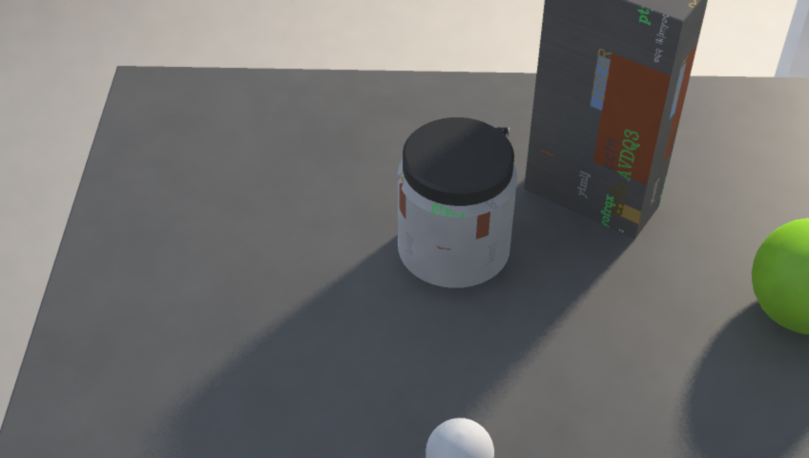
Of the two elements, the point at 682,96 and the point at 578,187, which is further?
the point at 578,187

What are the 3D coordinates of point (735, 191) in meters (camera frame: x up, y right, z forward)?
(0.028, 0.245, 0.835)

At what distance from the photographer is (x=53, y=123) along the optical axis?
186.6 centimetres

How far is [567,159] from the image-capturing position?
2.593 feet

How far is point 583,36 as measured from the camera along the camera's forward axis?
714 mm

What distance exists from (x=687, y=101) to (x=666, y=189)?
0.348 feet

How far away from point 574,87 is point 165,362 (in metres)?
0.322

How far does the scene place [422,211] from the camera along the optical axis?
719mm

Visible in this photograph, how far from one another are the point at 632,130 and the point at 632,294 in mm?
113

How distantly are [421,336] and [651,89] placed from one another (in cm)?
21.7

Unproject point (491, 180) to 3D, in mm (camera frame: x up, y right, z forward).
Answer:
(30, 55, 706)

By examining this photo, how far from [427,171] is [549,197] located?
0.477 ft

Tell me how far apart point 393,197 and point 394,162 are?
1.46 inches

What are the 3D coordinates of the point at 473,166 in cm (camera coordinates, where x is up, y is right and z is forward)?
(4.0, 4.4, 71.5)

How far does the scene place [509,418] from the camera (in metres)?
0.697

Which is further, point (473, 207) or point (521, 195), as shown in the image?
point (521, 195)

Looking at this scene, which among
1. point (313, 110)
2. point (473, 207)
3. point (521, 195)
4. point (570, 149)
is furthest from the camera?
point (313, 110)

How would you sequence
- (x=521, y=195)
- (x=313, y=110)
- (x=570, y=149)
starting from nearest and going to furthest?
(x=570, y=149), (x=521, y=195), (x=313, y=110)

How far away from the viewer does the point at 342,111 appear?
2.942ft

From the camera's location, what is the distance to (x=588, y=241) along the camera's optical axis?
0.799 meters

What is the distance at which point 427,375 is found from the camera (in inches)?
28.31

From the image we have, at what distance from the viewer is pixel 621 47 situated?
2.302 feet

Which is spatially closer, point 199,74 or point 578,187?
point 578,187
